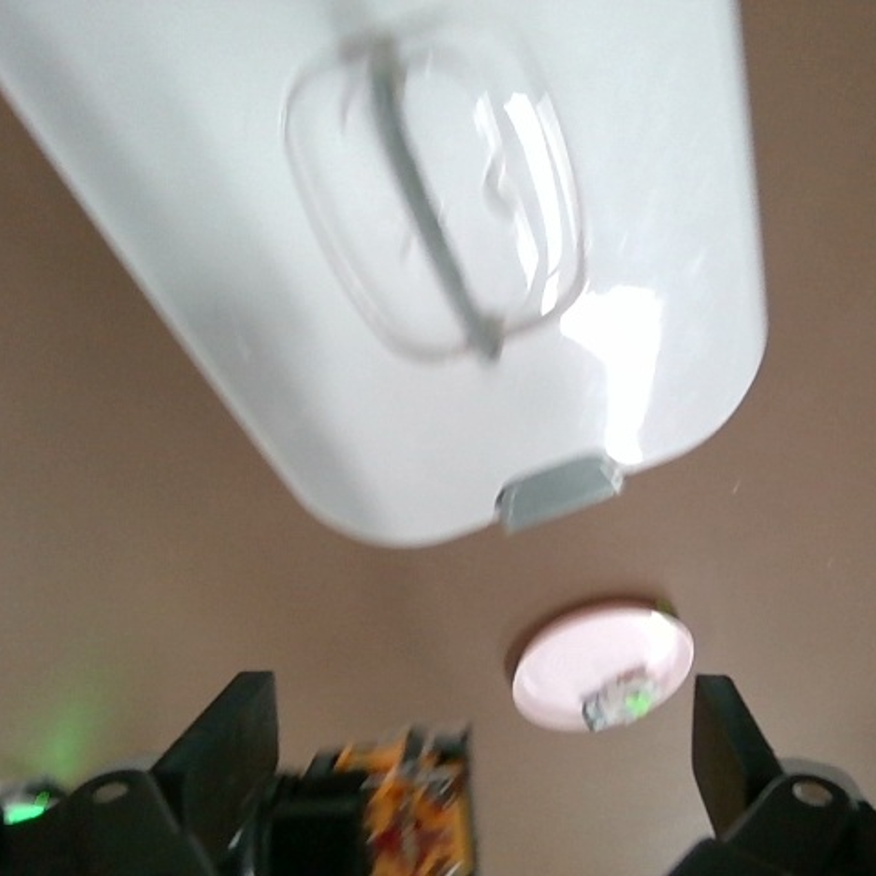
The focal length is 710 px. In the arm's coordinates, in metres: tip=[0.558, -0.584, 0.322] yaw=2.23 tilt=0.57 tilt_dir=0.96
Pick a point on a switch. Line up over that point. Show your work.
Switch: at (400, 805)
Going straight down, the gripper lands at: (427, 356)
Gap right in the image ≈ -0.025 m
Gap up in the image ≈ -0.042 m
Image right, in the arm's axes = (cos(yaw), sin(yaw)) = (cos(2.23), sin(2.23)) = (-0.612, 0.790)
Image up, in the arm's axes = (-sin(yaw), cos(yaw)) = (-0.790, -0.612)
Move = gap right · image right + gap up · image up = -0.025 · (-0.612, 0.790) + (-0.042) · (-0.790, -0.612) = (0.048, 0.006) m
New position = tip + move = (0.558, -0.584) + (0.048, 0.006) = (0.606, -0.578) m
Distance to move = √(0.048² + 0.006²) = 0.048 m
Lined up before moving (within 0.02 m)? 0.048 ≥ 0.02, so no
